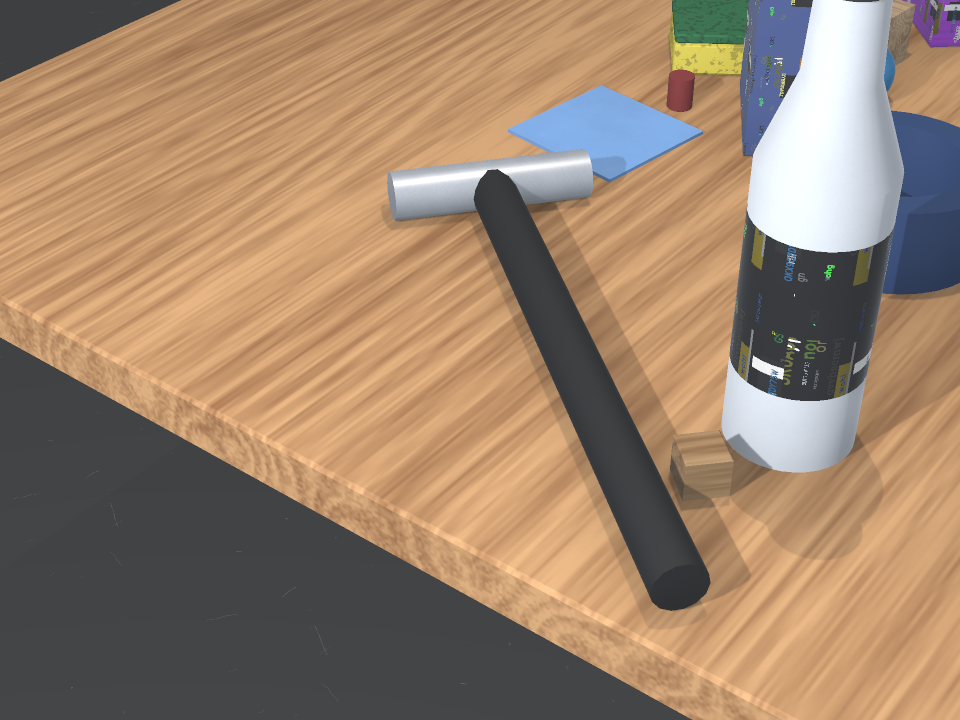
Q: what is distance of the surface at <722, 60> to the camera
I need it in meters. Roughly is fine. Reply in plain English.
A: I'd estimate 0.99 meters.
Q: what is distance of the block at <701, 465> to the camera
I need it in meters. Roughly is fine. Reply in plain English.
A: I'd estimate 0.66 meters.
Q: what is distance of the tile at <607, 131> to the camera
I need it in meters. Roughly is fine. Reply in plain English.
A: I'd estimate 0.94 meters.
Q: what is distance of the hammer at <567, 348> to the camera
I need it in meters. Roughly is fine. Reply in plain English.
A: I'd estimate 0.72 meters.
